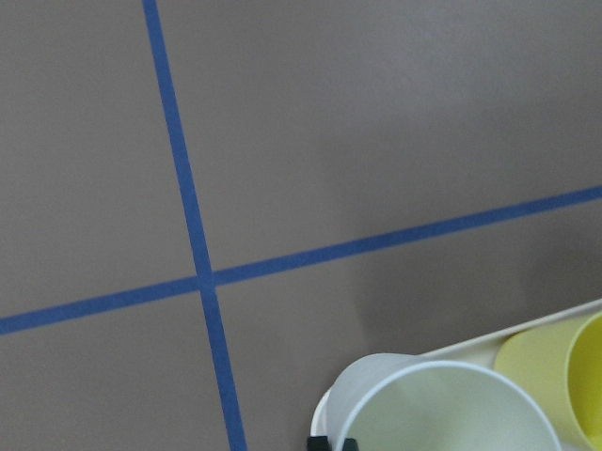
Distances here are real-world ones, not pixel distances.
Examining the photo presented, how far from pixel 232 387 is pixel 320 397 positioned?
0.055m

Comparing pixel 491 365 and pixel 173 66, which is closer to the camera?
pixel 491 365

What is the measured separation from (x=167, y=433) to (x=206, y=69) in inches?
9.70

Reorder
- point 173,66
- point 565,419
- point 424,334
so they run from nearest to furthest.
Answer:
point 565,419 → point 424,334 → point 173,66

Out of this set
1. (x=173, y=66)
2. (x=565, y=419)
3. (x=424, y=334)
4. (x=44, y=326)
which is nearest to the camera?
(x=565, y=419)

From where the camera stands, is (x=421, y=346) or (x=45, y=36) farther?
(x=45, y=36)

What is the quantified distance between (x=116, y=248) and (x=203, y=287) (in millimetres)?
62

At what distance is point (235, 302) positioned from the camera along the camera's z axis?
0.926ft

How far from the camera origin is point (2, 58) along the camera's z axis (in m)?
0.303

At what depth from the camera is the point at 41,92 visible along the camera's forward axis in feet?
0.988

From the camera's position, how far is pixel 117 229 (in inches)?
11.19

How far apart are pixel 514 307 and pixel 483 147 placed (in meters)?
0.121

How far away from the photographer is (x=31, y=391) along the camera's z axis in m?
0.255

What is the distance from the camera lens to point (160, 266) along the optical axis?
0.282 meters

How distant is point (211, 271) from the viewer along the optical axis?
0.936ft

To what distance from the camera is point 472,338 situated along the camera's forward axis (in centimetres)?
29.6

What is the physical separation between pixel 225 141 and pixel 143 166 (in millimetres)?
58

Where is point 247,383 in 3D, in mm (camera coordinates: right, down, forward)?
(-33, 97, 271)

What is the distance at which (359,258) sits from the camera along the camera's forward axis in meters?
0.300

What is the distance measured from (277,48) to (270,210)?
129 millimetres

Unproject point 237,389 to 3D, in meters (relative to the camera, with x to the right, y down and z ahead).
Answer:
(-0.039, 0.099, 0.269)

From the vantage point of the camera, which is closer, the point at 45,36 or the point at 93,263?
the point at 93,263

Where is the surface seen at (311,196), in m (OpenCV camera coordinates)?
(0.007, -0.022, 0.307)
